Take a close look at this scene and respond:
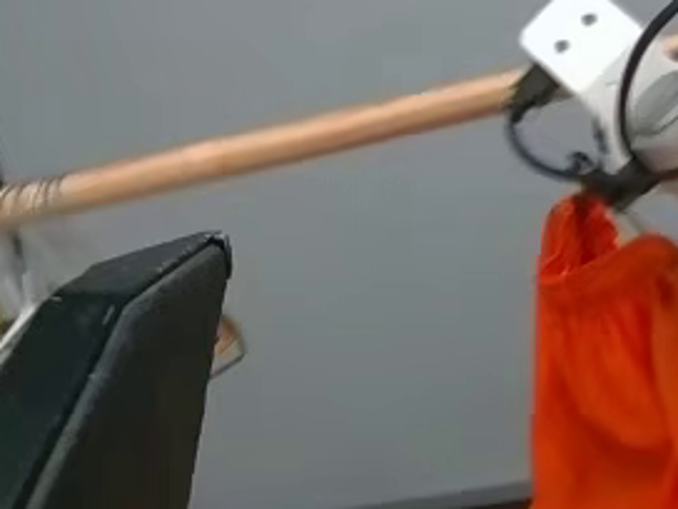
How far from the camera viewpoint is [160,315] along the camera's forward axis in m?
0.084

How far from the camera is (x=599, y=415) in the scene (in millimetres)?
547

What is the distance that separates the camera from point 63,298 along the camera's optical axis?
8.4 cm

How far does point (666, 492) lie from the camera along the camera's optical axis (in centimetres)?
53.2

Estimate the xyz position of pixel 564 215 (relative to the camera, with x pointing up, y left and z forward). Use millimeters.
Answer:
(22, -128, 546)

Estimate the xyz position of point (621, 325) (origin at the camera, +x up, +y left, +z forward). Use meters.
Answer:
(-0.039, -0.154, 0.523)

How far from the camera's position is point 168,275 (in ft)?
0.293

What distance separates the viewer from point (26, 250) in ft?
2.249

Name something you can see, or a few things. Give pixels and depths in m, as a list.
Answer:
- bright orange shorts (624, 490): 0.551 m
- wooden rail (287, 143): 0.659 m

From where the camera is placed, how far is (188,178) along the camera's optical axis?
2.219 feet

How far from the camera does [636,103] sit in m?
0.445
